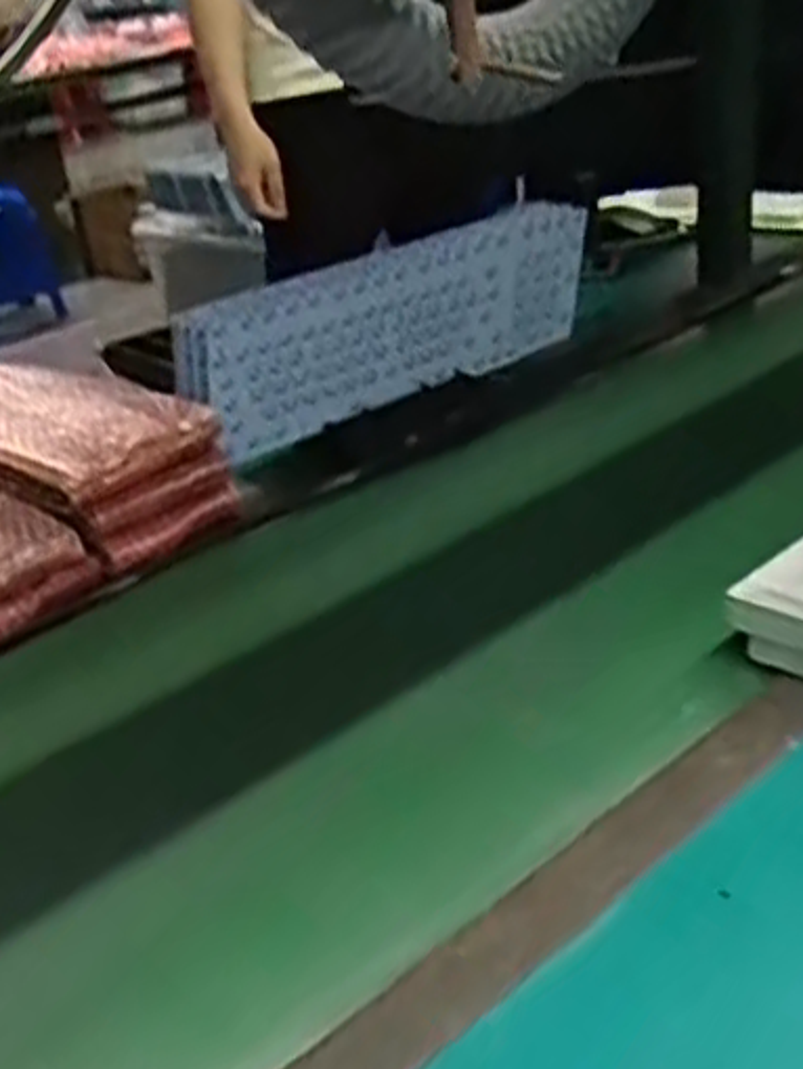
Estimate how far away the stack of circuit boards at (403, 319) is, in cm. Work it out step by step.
Opposite edges: (176, 389), (583, 254)
Physical size ≈ 32.3 cm
Apparent size = √((583 - 176)² + (389 - 254)²) = 429 px
Focal length ≈ 1260 px
Distance from the camera = focal length × physical size / apparent size = 1260 × 32.3 / 429 = 94.9 cm
